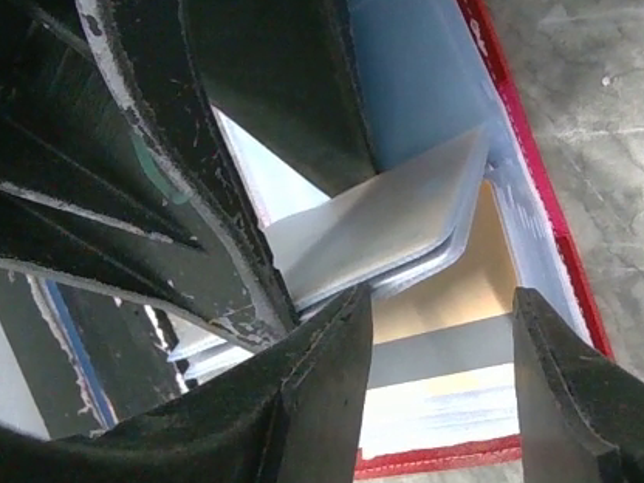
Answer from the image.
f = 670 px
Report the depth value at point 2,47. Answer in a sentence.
It's roughly 11.7 cm from the lens.

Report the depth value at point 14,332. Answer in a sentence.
It's roughly 37.4 cm from the lens.

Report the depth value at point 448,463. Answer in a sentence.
It's roughly 21.5 cm from the lens.

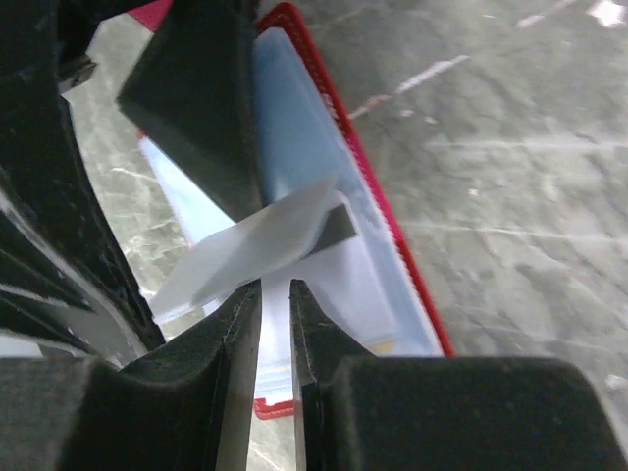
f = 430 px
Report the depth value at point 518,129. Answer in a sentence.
It's roughly 13.8 cm from the lens.

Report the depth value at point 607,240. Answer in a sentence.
It's roughly 13.3 cm from the lens.

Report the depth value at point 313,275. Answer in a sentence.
It's roughly 16.3 cm from the lens.

